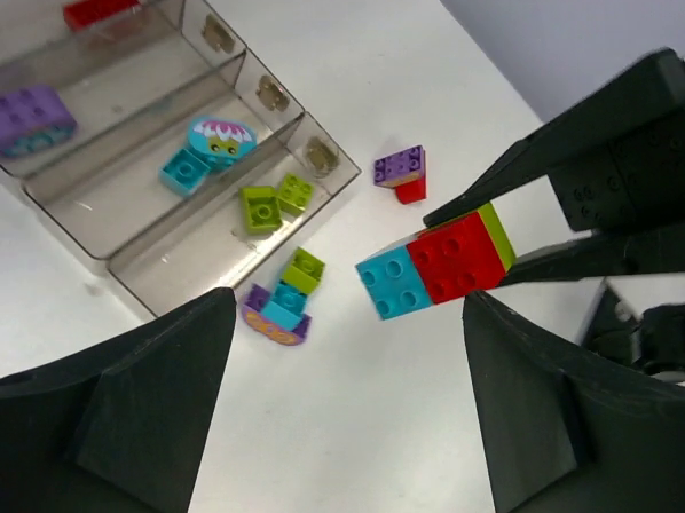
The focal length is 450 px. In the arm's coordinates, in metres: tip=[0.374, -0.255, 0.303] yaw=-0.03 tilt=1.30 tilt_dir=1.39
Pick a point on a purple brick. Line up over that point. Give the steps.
Purple brick: pixel (28, 115)
Going straight down, the gripper lands at: (197, 372)
Offset right in the image ≈ -0.156 m
Offset up in the image ≈ 0.177 m
Image right, in the arm's axes = (cos(yaw), sin(yaw)) = (cos(-0.03), sin(-0.03)) = (1.000, -0.030)
Image up, in the arm's axes = (-sin(yaw), cos(yaw)) = (0.030, 1.000)
Move = offset right × image right + offset up × image up = -0.156 × (1.000, -0.030) + 0.177 × (0.030, 1.000) = (-0.151, 0.182) m
Goal = tip + move = (0.374, -0.255) + (-0.151, 0.182) = (0.223, -0.073) m
Distance to move = √((-0.151)² + 0.182²) = 0.236 m
Already lined up (within 0.02 m)? 0.236 ≥ 0.02, so no
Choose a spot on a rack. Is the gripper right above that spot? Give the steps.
Rack: pixel (172, 275)
Going straight down, the gripper lands at: (197, 372)
Offset right in the image ≈ -0.032 m
Offset up in the image ≈ 0.081 m
Image right, in the arm's axes = (cos(yaw), sin(yaw)) = (cos(-0.03), sin(-0.03)) = (1.000, -0.030)
Image up, in the arm's axes = (-sin(yaw), cos(yaw)) = (0.030, 1.000)
Move = offset right × image right + offset up × image up = -0.032 × (1.000, -0.030) + 0.081 × (0.030, 1.000) = (-0.030, 0.082) m
Goal = tip + move = (0.374, -0.255) + (-0.030, 0.082) = (0.344, -0.173) m
Distance to move = √((-0.030)² + 0.082²) = 0.087 m
Lined up (within 0.02 m)? 0.087 ≥ 0.02, so no
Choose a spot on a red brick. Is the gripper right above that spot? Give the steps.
Red brick: pixel (101, 6)
Going straight down, the gripper lands at: (197, 372)
Offset right in the image ≈ -0.133 m
Offset up in the image ≈ 0.313 m
Image right, in the arm's axes = (cos(yaw), sin(yaw)) = (cos(-0.03), sin(-0.03)) = (1.000, -0.030)
Image up, in the arm's axes = (-sin(yaw), cos(yaw)) = (0.030, 1.000)
Move = offset right × image right + offset up × image up = -0.133 × (1.000, -0.030) + 0.313 × (0.030, 1.000) = (-0.124, 0.317) m
Goal = tip + move = (0.374, -0.255) + (-0.124, 0.317) = (0.250, 0.062) m
Distance to move = √((-0.124)² + 0.317²) = 0.340 m
Lined up (within 0.02 m)? 0.340 ≥ 0.02, so no
